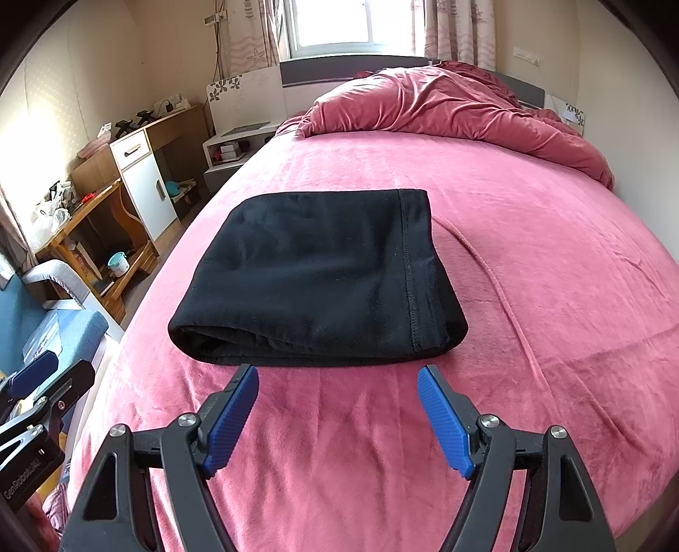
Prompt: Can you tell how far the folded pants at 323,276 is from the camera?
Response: 252 millimetres

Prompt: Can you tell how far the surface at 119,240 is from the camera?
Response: 1010 millimetres

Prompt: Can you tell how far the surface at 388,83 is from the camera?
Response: 777 millimetres

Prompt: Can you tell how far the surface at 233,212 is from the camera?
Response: 343 millimetres

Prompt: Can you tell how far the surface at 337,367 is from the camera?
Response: 250 millimetres

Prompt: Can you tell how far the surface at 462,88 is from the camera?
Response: 793 millimetres

